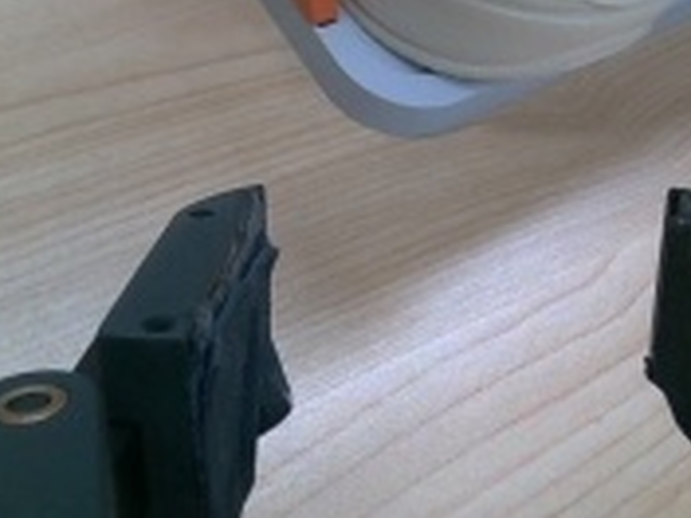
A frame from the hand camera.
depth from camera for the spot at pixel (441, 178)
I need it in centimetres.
Roughly 19.9 cm

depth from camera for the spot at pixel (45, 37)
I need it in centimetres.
Roughly 19.2 cm

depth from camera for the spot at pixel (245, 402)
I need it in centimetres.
Roughly 9.2 cm

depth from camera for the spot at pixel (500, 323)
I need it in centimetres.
Roughly 18.7 cm

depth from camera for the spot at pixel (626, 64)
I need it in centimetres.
Roughly 22.9 cm

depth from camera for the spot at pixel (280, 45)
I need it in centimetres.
Roughly 20.5 cm

